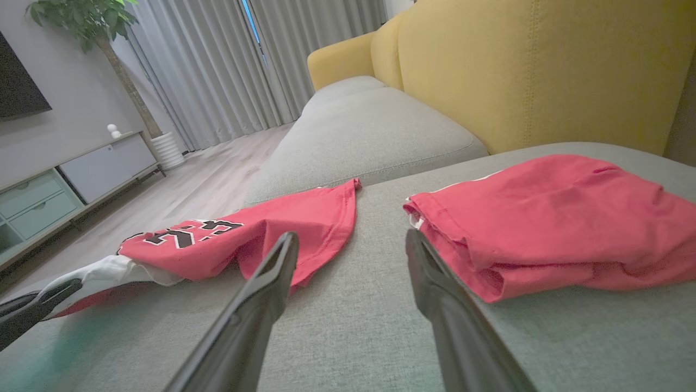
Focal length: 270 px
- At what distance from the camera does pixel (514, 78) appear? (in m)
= 0.454
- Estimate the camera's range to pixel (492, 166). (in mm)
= 365
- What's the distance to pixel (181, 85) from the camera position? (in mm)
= 3231
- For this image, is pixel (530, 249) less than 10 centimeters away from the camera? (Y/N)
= N
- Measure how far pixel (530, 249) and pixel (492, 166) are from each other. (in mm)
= 243
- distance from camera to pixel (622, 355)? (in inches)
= 5.2
